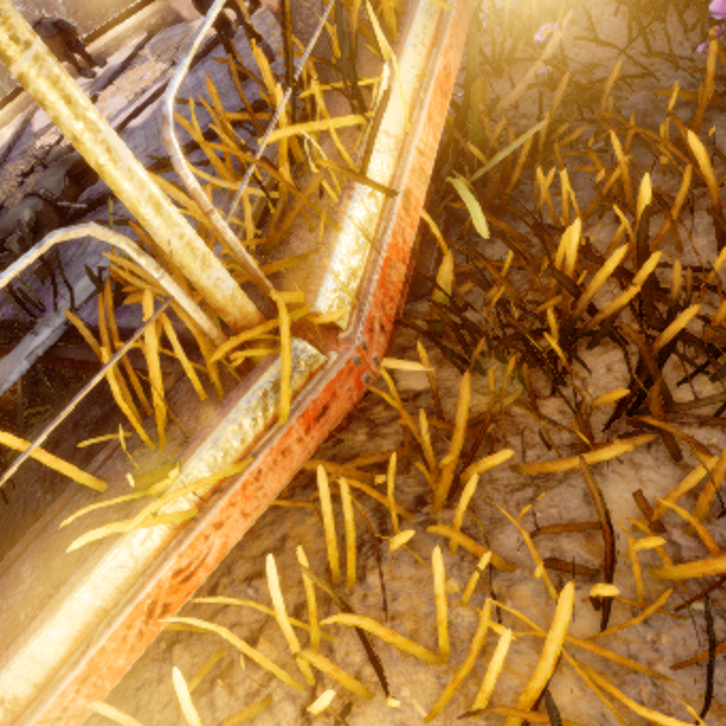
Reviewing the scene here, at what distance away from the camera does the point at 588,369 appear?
8.24 ft

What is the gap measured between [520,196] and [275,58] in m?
1.49

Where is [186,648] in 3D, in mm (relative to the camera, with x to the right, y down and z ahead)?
(-534, 855, 1953)

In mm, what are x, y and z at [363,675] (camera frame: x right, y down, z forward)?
(-11, 786, 1716)

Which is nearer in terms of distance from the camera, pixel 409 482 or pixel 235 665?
pixel 235 665

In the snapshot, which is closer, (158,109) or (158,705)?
(158,705)

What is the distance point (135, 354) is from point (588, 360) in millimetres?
1668

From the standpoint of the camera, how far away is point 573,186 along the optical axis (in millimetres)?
3545

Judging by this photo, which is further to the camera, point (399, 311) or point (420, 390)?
point (399, 311)

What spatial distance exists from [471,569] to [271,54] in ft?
9.31

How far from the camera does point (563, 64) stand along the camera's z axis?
416 cm

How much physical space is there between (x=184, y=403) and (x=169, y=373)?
0.42 metres

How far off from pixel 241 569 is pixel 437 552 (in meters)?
0.79

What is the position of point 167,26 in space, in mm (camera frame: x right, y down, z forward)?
(-1725, -2922, 5782)

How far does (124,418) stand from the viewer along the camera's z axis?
3096 millimetres

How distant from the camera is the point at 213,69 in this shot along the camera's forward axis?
4.26 meters

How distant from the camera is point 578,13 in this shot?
4.50 metres

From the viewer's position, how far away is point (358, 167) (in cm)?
221

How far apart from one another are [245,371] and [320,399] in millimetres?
287

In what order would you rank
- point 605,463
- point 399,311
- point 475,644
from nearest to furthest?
point 475,644, point 605,463, point 399,311

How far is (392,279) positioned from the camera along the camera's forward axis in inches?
79.9

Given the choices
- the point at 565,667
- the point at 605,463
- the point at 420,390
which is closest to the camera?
the point at 565,667

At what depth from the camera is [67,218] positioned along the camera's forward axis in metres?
3.85
